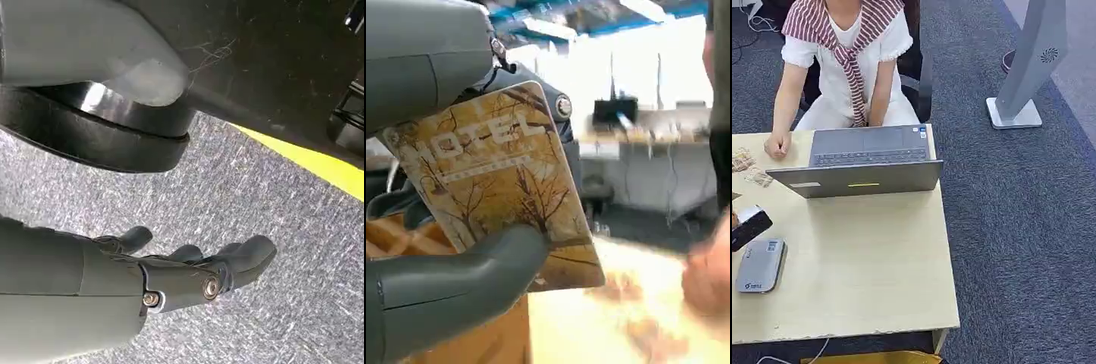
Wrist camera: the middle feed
Input: Check whether the distance from the camera to pixel column 728, row 312 is below 100 cm.
Output: Yes.
Input: So how far away from us is pixel column 722, row 292 in this picture? Use centimeters.
Output: Roughly 38.3 cm.
Input: Camera-to-pixel column 728, row 294 range? Use centimeters.
Output: Looks like 37.8 cm.
Input: Tell me how far into the scene pixel column 712, row 290 sits, measured from the camera. Use centimeters.
Output: That's 39.3 cm.
Input: What's the as-the-crow-flies distance from pixel column 712, row 290 to pixel column 722, row 292? Use centimeters.
Output: Approximately 1.2 cm.
Input: Measure pixel column 728, row 312 to pixel column 728, row 294, straight line. Use centimeters.
Output: Somewhere around 5.7 cm.
